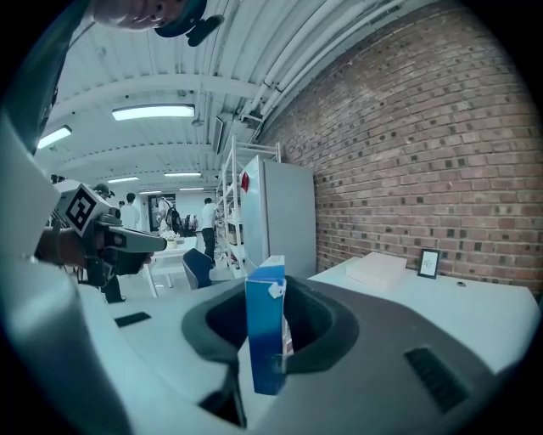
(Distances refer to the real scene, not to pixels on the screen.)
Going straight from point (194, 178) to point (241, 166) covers 3304 mm.
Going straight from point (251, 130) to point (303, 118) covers 1108 mm.
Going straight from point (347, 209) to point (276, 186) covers 571 mm.
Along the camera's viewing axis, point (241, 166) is 1313 mm out.
